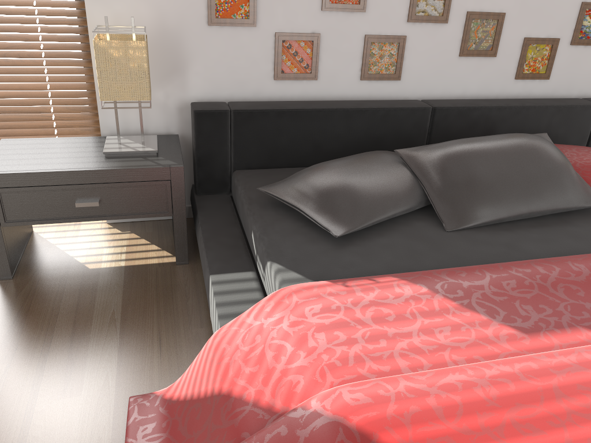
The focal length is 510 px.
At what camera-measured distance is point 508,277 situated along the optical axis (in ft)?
4.75

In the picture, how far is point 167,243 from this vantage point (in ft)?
7.29

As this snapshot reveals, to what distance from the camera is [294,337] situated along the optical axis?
3.97ft

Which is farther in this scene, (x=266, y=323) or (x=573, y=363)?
(x=266, y=323)

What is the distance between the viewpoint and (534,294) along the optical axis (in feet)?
4.56

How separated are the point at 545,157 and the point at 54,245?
201 cm

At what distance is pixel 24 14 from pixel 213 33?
810 mm

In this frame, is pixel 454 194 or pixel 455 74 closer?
pixel 454 194

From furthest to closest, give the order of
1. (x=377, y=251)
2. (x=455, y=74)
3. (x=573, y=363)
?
(x=455, y=74) → (x=377, y=251) → (x=573, y=363)

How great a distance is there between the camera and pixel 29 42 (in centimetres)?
228

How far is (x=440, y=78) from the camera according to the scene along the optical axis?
2.48 m

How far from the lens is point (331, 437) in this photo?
0.93 meters

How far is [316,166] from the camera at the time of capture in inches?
74.0

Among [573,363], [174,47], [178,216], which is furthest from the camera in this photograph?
[174,47]

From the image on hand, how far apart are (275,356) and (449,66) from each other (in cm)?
183

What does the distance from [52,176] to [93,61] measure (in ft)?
1.84

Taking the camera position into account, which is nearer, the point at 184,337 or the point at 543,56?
the point at 184,337

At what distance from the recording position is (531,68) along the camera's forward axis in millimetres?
2573

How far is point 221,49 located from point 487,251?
1.35 metres

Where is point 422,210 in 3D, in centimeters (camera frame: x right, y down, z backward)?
(48, -4, -192)

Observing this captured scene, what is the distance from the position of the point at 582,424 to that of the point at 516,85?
2039 millimetres

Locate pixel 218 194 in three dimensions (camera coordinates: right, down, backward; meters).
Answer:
(-0.34, -0.12, -2.26)

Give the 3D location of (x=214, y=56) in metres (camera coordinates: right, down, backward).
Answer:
(-0.34, -0.70, -2.17)
